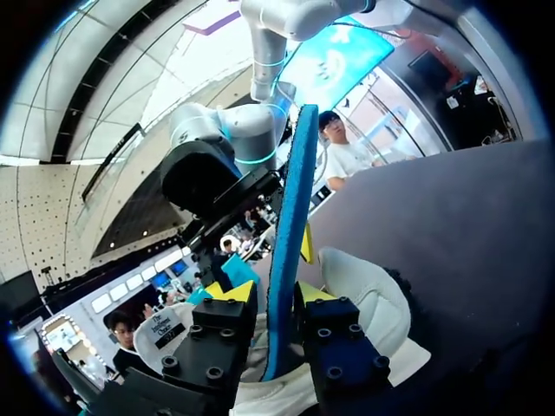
Question: the point at (x=145, y=169) vs the insole at (x=290, y=217), which is further away
Tell me briefly.
Answer: The point at (x=145, y=169), by depth.

Question: the point at (x=256, y=253) vs the point at (x=217, y=275), which is further away
Tell me briefly.
Answer: The point at (x=256, y=253), by depth.

Question: the point at (x=146, y=256) vs the point at (x=348, y=233), which is further away
Tell me briefly.
Answer: The point at (x=146, y=256), by depth.

